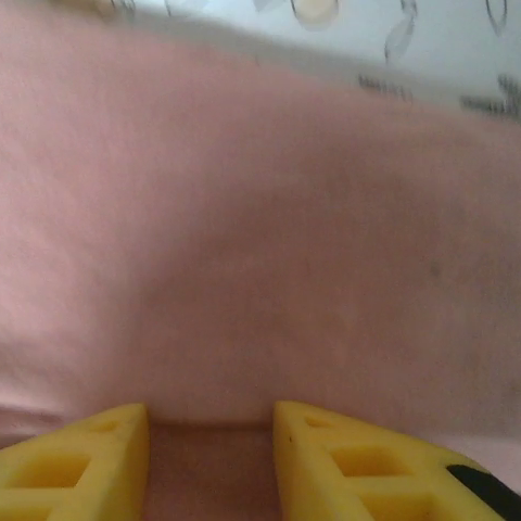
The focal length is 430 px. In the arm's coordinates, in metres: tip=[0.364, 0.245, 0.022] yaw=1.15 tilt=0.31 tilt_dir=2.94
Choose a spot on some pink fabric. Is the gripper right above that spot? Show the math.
Pink fabric: pixel (107, 217)
Where the gripper would land: (211, 419)
Gap right in the picture: about -0.021 m
Gap up in the picture: about 0.045 m
Picture right, in the arm's axes = (cos(yaw), sin(yaw)) = (cos(1.15), sin(1.15)) = (0.408, 0.913)
Picture up, in the arm's axes = (-sin(yaw), cos(yaw)) = (-0.913, 0.408)
Move = gap right * picture right + gap up * picture up = -0.021 * (0.408, 0.913) + 0.045 * (-0.913, 0.408) = (-0.050, -0.001) m
Target = tip + move = (0.364, 0.245) + (-0.050, -0.001) = (0.314, 0.244) m
Length of the move = sqrt((-0.050)^2 + (-0.001)^2) = 0.050 m
Lined up (within 0.02 m)? 0.050 >= 0.02, so no
